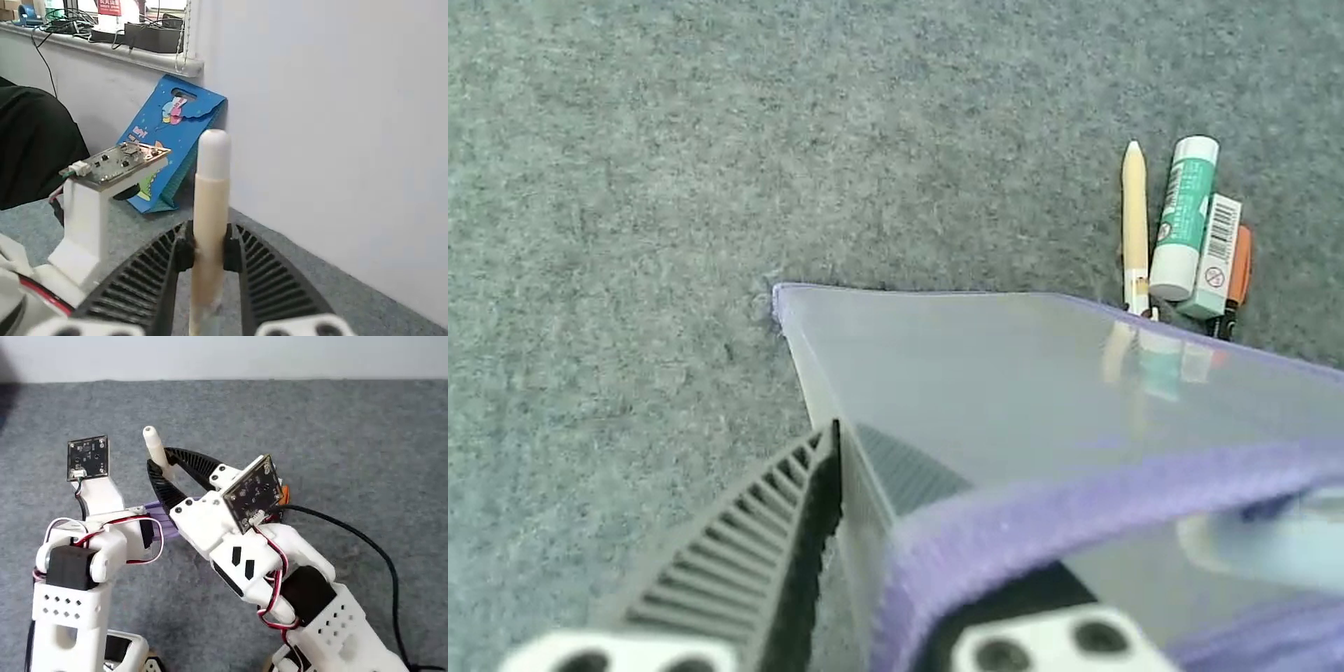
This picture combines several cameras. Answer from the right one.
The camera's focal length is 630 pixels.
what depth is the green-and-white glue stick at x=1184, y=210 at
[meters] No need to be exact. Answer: 0.30 m
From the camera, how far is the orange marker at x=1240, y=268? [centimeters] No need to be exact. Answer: 31 cm
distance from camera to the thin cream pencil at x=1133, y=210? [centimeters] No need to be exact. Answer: 31 cm
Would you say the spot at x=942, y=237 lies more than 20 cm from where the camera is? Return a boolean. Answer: true
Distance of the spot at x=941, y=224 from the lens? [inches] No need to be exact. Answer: 12 in
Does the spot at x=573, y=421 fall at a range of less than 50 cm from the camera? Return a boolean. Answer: true
